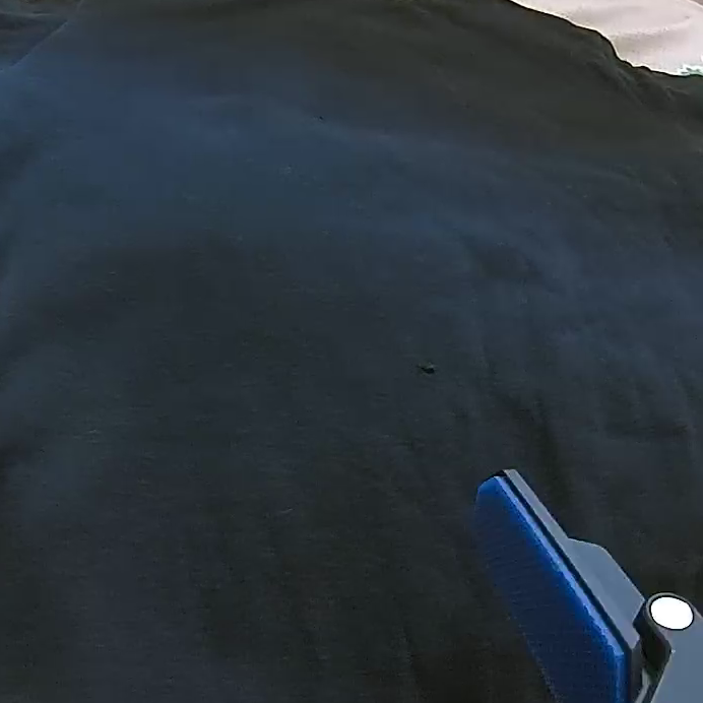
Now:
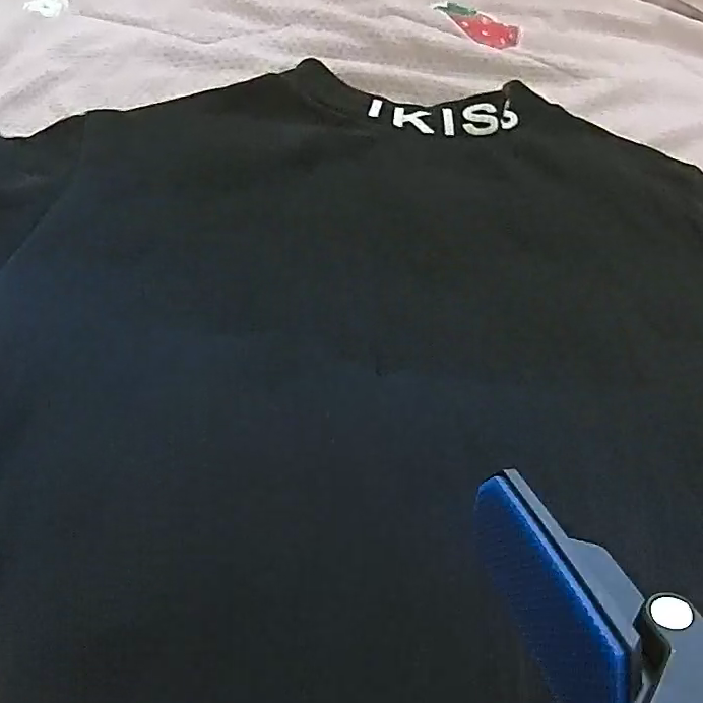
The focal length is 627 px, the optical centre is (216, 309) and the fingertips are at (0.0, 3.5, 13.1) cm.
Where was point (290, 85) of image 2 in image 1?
out of view
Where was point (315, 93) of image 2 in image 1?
out of view
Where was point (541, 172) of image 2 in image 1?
[457, 24]
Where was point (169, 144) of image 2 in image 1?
out of view
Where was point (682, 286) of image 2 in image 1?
[581, 101]
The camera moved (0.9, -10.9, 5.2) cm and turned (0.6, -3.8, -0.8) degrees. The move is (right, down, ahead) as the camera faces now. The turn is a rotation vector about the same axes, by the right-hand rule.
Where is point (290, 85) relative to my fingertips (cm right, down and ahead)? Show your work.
Same point in image 1: out of view, so can't triangulate
Depth by eye ≈ 32.1 cm
Right of the camera ≈ 4.0 cm
Down from the camera ≈ -12.1 cm
From the fingertips = (right, down, depth) - fingertips = (4.0, -12.1, 32.1) - (0.0, 3.5, 13.1) = (4.0, -15.6, 19.0) cm
Between the fingers? no
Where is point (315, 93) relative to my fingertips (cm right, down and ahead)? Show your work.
Same point in image 1: out of view, so can't triangulate
Depth by eye ≈ 32.0 cm
Right of the camera ≈ 5.3 cm
Down from the camera ≈ -11.6 cm
From the fingertips = (right, down, depth) - fingertips = (5.3, -11.6, 32.0) - (0.0, 3.5, 13.1) = (5.3, -15.1, 18.9) cm
Between the fingers? no
